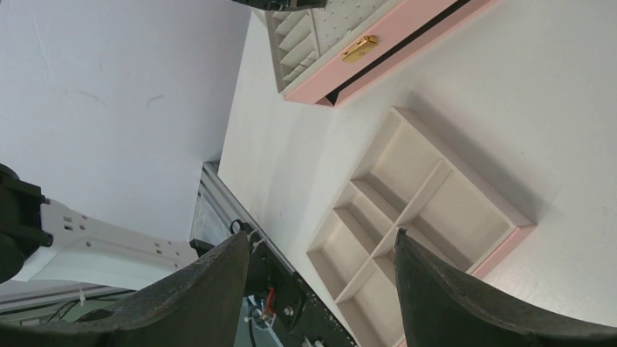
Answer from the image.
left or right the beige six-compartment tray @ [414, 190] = right
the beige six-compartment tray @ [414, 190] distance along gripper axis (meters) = 0.160
